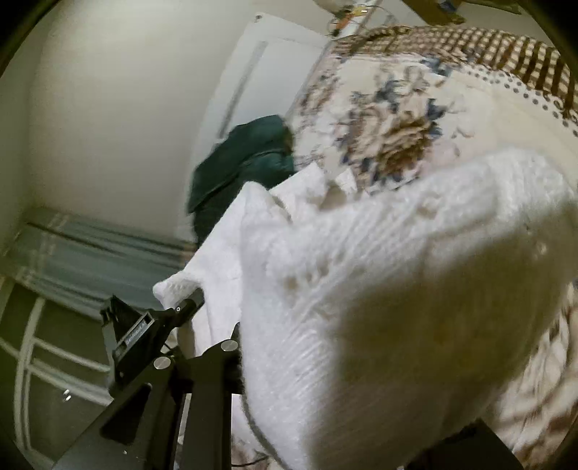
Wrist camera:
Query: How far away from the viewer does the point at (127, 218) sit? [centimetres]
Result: 158
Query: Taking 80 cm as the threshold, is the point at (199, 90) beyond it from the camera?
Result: Yes
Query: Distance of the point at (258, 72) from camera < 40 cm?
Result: No
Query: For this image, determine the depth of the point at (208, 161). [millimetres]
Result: 1103
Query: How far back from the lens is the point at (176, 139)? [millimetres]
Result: 1228
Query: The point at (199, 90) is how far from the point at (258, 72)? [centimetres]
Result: 37
